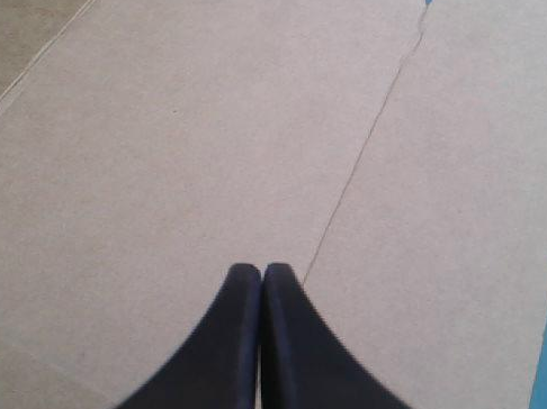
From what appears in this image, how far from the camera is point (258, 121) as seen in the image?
0.294m

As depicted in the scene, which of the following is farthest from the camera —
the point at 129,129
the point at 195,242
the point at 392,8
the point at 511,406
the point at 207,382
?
the point at 392,8

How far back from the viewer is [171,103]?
299mm

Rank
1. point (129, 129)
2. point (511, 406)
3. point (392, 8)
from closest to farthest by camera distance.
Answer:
point (511, 406), point (129, 129), point (392, 8)

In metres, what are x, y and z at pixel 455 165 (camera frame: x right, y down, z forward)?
(0.091, -0.020, 0.283)

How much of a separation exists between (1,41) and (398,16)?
0.238 metres

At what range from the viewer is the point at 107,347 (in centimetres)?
24.0

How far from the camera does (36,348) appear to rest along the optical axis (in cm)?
23.9

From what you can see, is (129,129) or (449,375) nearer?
(449,375)

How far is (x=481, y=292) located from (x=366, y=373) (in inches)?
7.37

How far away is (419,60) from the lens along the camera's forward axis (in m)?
0.317

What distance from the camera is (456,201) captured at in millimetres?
273

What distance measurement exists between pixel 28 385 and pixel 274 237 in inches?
4.72

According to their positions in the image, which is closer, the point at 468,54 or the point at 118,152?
the point at 118,152

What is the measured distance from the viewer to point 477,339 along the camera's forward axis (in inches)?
9.55

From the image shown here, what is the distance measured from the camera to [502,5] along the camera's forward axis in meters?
0.337

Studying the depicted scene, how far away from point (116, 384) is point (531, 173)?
0.709ft

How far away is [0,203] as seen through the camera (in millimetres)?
270

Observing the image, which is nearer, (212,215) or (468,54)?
(212,215)

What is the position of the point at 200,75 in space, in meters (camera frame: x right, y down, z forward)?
(-0.041, -0.073, 0.309)

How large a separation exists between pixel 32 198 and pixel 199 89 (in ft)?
0.341

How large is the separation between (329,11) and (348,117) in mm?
81

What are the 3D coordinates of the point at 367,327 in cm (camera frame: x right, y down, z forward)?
(4.0, 5.2, 24.5)
